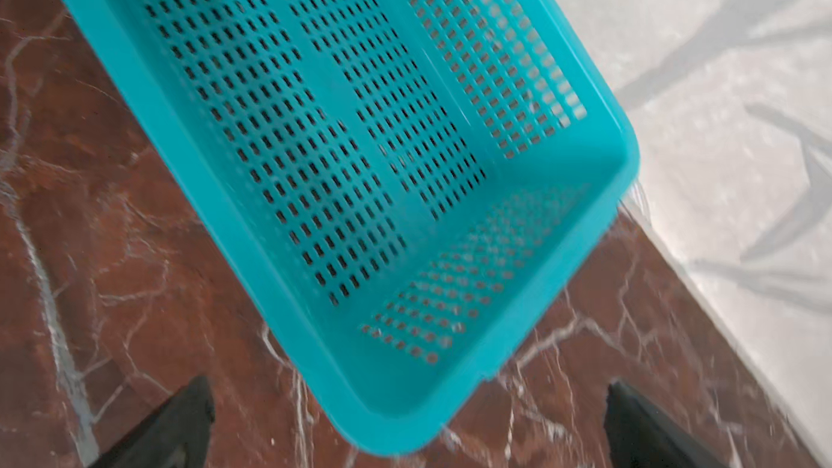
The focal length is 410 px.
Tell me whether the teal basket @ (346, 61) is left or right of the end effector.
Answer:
Left, no doubt.
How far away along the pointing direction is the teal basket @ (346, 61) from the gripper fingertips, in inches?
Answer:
10.3 in ahead.
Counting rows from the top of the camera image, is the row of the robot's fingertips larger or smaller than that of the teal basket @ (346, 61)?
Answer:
The row number is larger for the robot's fingertips.
